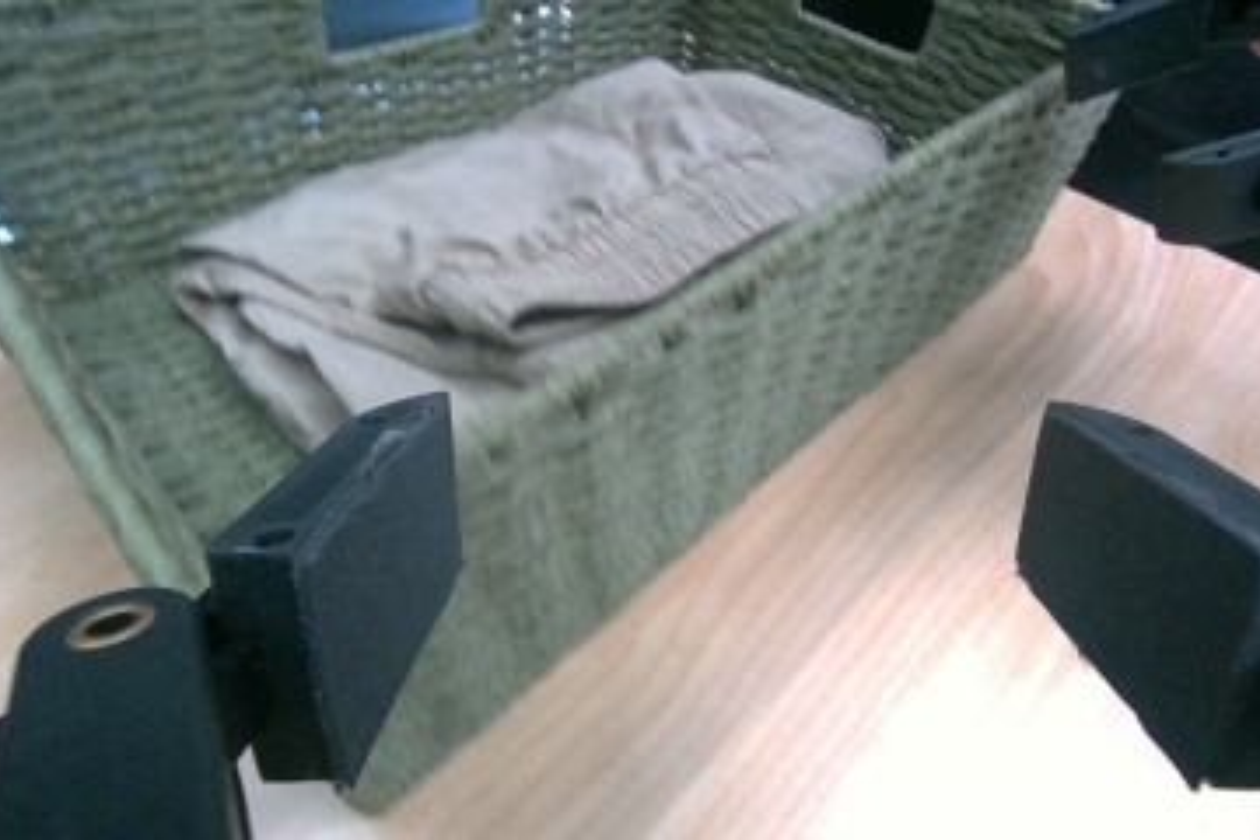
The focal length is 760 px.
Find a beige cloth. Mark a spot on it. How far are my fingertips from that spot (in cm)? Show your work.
Where the fingertips would meet: pixel (736, 471), depth: about 11.4 cm
Beige cloth: pixel (439, 271), depth: about 27.5 cm
Forward = object depth - fingertip depth = 27.5 - 11.4 = 16.1 cm
Right of the fingertips: about -9.4 cm
Down from the fingertips: about -6.2 cm
Distance = sqrt(forward^2 + right^2 + down^2) = sqrt(16.1^2 + (-9.4)^2 + (-6.2)^2) = 19.6 cm
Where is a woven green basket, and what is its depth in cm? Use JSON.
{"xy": [134, 113], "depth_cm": 28.8}
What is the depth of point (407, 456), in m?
0.083
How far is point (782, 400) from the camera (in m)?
0.244
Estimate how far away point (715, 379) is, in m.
0.196
